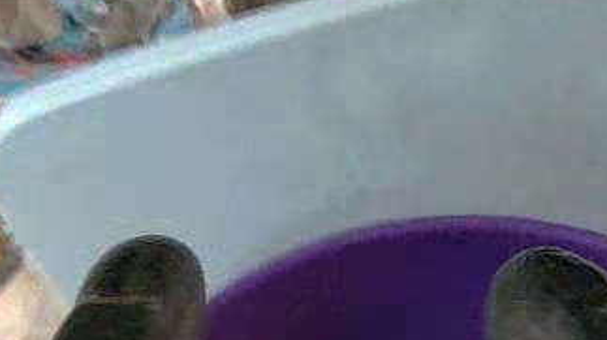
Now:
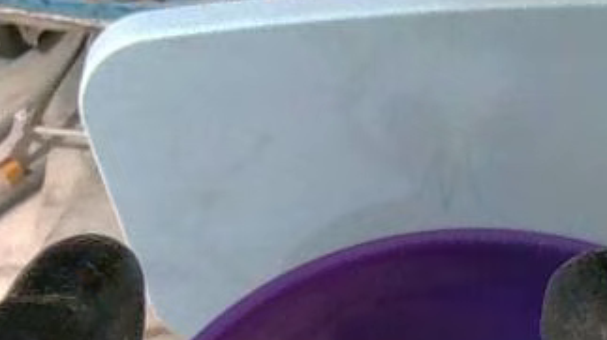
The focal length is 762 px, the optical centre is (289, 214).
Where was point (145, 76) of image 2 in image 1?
[41, 149]
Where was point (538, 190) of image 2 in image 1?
[448, 174]
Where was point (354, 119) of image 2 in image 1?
[251, 146]
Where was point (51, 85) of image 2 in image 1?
hidden
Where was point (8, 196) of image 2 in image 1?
out of view
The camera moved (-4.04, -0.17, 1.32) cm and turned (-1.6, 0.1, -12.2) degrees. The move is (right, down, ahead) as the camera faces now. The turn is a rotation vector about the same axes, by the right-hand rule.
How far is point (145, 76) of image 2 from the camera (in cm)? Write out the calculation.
Match in image 1: (41, 149)
Lens distortion: small
With the camera's turn undone = (41, 149) rotated by (1.6, -0.1, 12.2) degrees = (60, 76)
Disparity in x = 60 - 145 = -85 px
Pixels from centre = 60 - 289 = -229 px
Depth = (focal length × move right - pixels from centre × move ahead) / disparity = (762 × (-4.04) - (-229) × 1.32) / (-85) = (-3078.48 - (-302.28)) / (-85) = -2776.2 / (-85) = 32.7 cm
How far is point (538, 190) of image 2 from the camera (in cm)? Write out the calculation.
Match in image 1: (448, 174)
Lens distortion: small
With the camera's turn undone = (448, 174) rotated by (1.6, -0.1, 12.2) degrees = (454, 187)
Disparity in x = 454 - 538 = -84 px
Pixels from centre = 454 - 289 = 165 px
Depth = (focal length × move right - pixels from centre × move ahead) / disparity = (762 × (-4.04) - 165 × 1.32) / (-84) = (-3078.48 - 217.8) / (-84) = -3296.28 / (-84) = 39.2 cm
